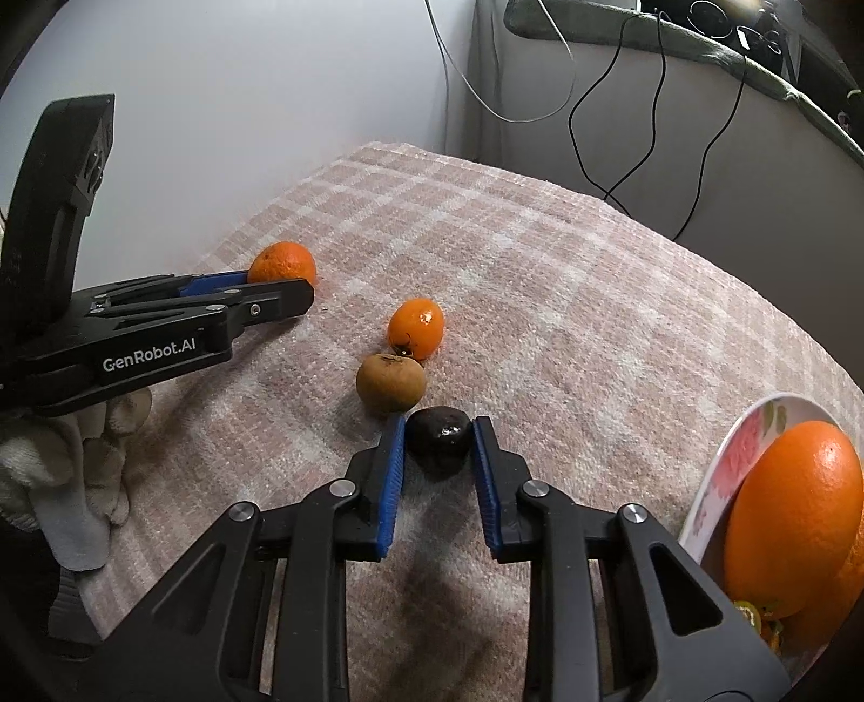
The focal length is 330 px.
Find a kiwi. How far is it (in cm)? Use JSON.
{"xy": [390, 382], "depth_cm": 12.4}
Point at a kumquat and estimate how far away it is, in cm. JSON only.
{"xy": [416, 328], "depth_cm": 14.0}
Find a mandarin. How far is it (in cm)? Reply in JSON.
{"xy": [282, 263], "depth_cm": 15.7}
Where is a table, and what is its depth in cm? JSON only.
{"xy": [567, 281], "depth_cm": 17.1}
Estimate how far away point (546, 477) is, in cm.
11.5
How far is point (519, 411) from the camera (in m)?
0.132
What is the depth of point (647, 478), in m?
0.108
